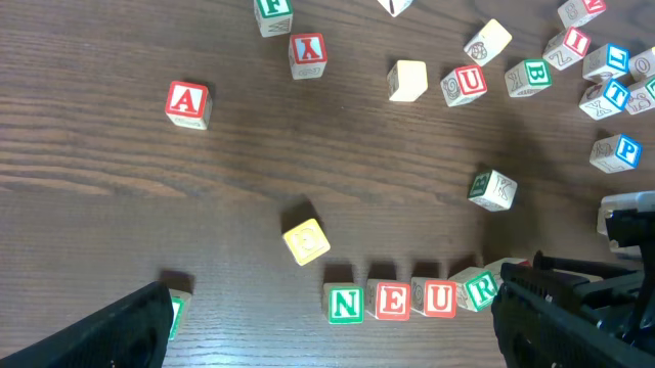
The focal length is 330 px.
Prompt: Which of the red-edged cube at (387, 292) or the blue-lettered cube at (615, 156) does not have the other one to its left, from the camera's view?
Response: the red-edged cube

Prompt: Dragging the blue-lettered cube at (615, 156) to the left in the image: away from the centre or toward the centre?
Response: toward the centre

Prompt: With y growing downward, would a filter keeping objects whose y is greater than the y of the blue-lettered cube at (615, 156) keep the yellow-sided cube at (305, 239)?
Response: yes

